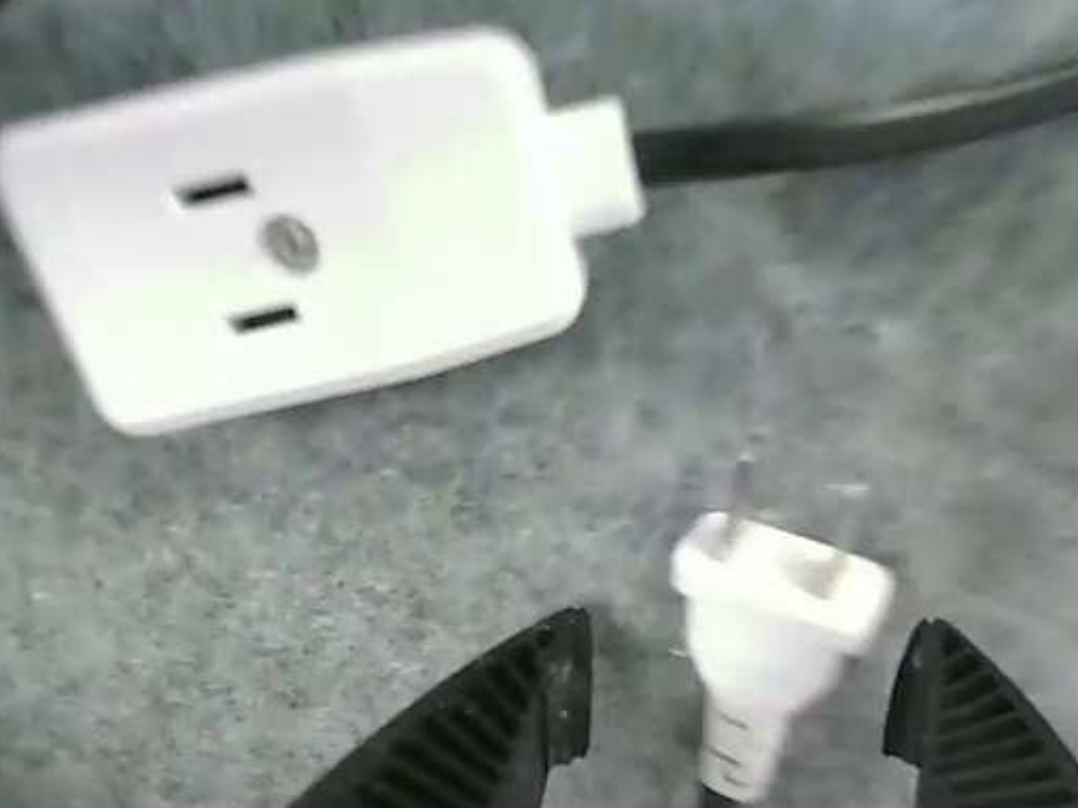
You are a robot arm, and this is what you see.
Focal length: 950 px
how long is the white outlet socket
around 5.5 centimeters
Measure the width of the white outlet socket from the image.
About 2.9 centimeters, judging by the image.
